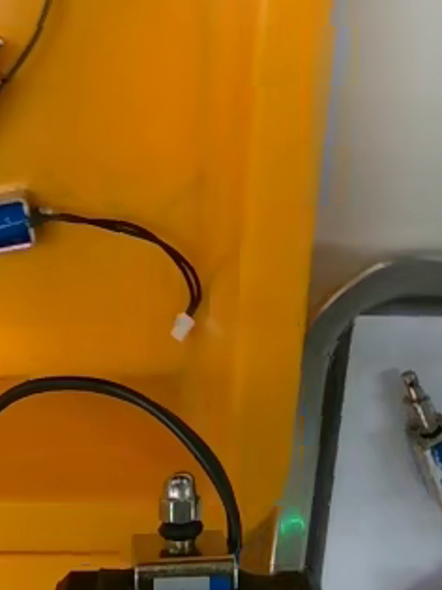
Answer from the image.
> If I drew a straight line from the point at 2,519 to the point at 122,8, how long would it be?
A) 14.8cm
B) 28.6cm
A)
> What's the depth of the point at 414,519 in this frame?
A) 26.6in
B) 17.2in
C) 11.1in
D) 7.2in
C)
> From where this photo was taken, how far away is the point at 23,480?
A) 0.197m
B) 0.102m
A)
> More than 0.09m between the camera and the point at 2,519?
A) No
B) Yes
B)
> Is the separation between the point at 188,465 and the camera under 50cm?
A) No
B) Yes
B)
